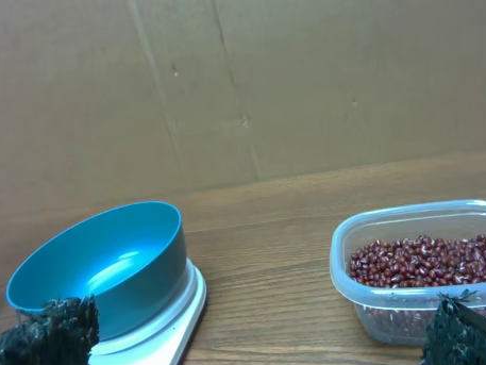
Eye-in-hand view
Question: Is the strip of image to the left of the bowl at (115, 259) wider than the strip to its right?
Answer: no

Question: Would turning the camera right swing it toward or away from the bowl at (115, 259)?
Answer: away from

